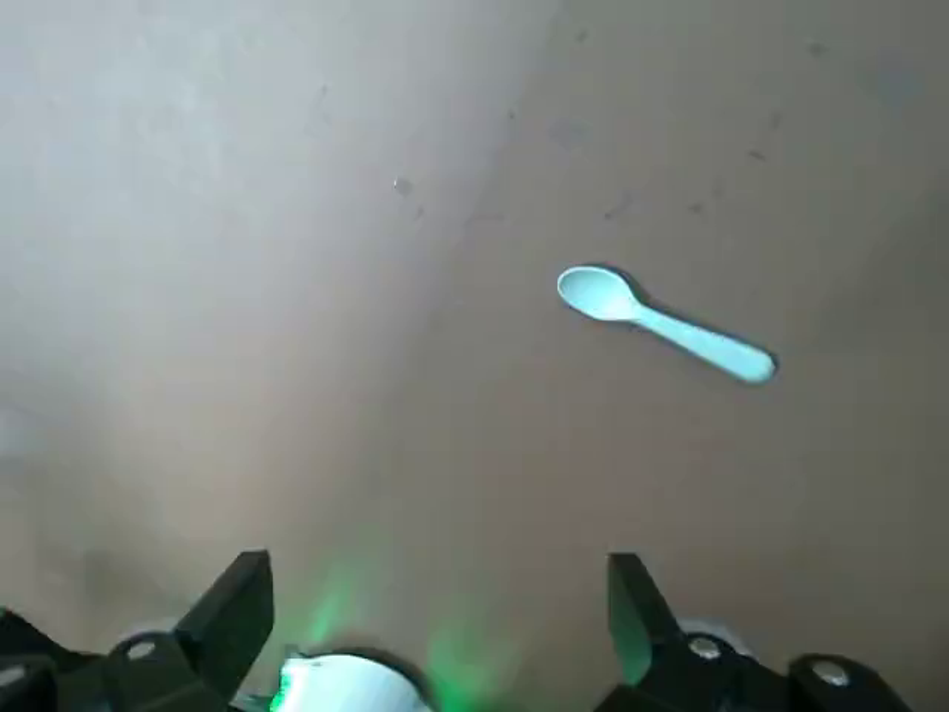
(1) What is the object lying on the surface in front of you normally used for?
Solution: Scooping and eating food
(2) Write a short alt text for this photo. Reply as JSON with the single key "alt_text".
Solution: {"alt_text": "A small pale blue spoon lying on a plain brownish surface, with dark gripper fingers at the bottom edge."}
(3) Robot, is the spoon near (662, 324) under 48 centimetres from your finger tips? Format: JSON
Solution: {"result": true}
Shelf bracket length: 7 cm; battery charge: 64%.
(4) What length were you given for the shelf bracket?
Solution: 7 cm
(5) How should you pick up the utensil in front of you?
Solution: Grip it gently across the handle, since it lies nearly flat on the surface.
